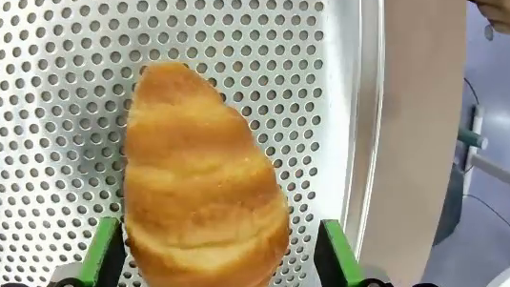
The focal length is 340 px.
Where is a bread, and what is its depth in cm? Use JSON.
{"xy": [198, 198], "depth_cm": 11.8}
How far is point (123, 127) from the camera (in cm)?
14.9
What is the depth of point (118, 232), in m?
0.132
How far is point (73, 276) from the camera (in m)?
0.093
